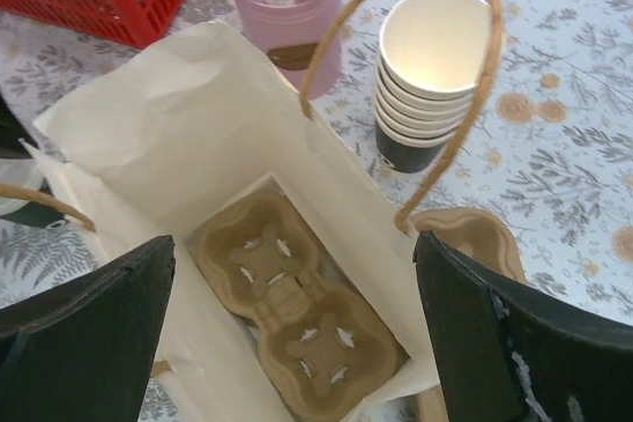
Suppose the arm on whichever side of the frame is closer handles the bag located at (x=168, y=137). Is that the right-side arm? no
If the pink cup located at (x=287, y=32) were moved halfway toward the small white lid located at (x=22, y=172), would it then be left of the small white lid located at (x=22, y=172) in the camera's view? no
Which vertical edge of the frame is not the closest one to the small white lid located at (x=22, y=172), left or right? right
